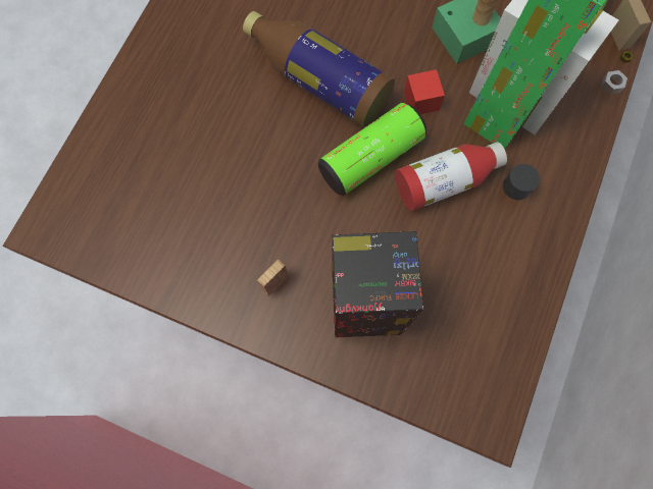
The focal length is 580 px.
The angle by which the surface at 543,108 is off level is 90°.
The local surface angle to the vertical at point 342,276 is 90°.
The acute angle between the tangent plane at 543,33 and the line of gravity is 10°.
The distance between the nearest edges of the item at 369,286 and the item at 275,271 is 0.05 m.
